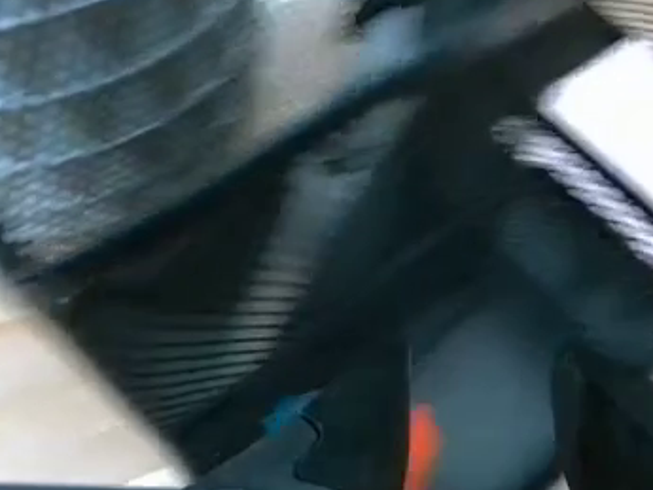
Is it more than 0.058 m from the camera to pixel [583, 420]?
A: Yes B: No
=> A
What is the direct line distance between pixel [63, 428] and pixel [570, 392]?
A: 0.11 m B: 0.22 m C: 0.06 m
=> A
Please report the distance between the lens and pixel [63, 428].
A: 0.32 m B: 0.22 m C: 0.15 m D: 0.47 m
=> C
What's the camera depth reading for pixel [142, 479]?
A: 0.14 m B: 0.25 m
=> A
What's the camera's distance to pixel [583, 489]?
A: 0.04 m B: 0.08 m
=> B
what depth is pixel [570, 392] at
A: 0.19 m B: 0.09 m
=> B
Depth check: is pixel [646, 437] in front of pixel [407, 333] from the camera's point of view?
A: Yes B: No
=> A
